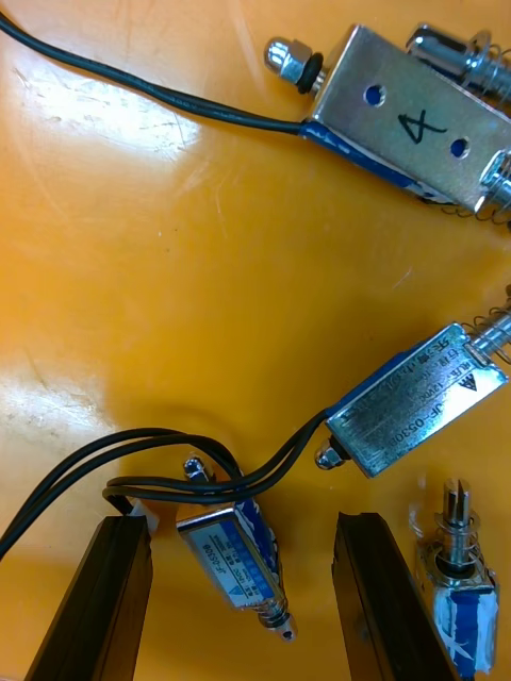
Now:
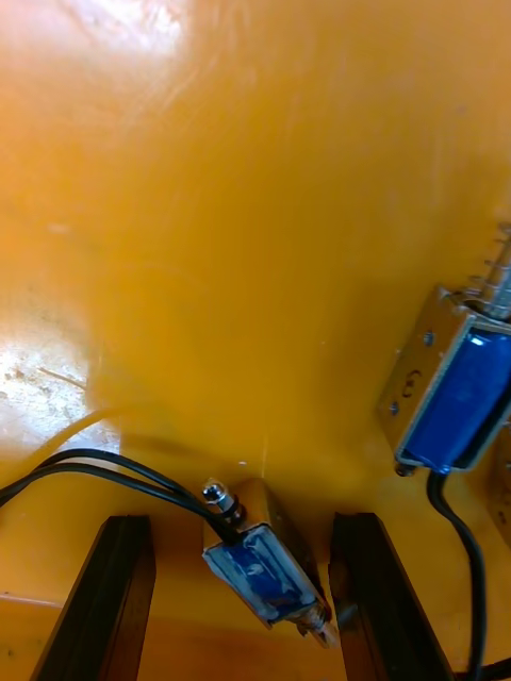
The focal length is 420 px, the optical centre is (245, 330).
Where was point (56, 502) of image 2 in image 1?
[52, 595]
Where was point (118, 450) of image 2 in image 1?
hidden
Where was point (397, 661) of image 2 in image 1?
on the gripper
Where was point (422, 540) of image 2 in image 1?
hidden
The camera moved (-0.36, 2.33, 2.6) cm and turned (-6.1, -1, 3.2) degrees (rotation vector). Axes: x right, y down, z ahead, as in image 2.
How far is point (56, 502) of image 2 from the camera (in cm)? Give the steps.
In image 1: (52, 595)
Lens distortion: small
Without the rotation = (52, 595) rotated by (6.1, 1, -3.2) degrees = (85, 544)
Parallax in y = 544 - 502 = 42 px
Pixels from centre = 544 - 330 = 214 px
Depth = (focal length * move down - pixels from centre * move ahead) / parallax = (420 * 2.33 - 214 * 2.6) / 42 = (978.6 - 556.4) / 42 = 422.2 / 42 = 10.1 cm
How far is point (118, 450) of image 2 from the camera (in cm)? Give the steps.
In image 1: hidden, so can't triangulate
Depth by eye: about 8.9 cm
